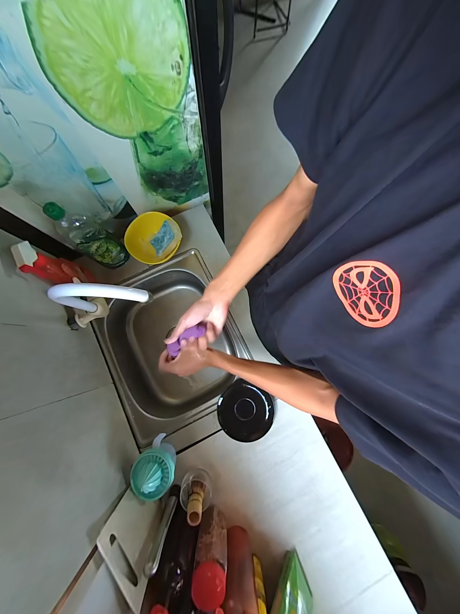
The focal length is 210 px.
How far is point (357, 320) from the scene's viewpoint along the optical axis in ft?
0.799

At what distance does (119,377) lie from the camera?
0.611m

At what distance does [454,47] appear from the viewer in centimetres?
12.3

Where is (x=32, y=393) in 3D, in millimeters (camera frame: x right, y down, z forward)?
(-353, 154, 368)

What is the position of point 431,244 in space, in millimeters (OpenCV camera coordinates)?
(154, -48, 158)

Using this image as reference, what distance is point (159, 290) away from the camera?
77.0cm

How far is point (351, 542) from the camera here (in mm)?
534

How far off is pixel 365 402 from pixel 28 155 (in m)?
0.715

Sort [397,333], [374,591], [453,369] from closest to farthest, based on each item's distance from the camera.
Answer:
[453,369], [397,333], [374,591]

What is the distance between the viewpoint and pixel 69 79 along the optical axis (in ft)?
1.103

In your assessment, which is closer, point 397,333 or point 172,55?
point 397,333

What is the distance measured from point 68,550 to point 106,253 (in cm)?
58.9

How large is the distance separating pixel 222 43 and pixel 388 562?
125.3 cm

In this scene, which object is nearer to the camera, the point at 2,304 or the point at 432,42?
the point at 432,42

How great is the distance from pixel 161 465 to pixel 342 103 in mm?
676

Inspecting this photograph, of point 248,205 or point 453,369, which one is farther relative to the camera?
point 248,205

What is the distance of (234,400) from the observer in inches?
23.69

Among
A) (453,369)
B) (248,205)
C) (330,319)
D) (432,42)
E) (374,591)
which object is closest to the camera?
(432,42)

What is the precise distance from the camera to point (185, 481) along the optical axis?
0.538 m

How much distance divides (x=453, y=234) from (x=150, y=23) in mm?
509

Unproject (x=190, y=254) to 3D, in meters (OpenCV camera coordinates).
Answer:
(-0.128, -0.172, 0.674)

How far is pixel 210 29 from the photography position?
418 millimetres

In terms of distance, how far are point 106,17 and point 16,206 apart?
40.8 cm
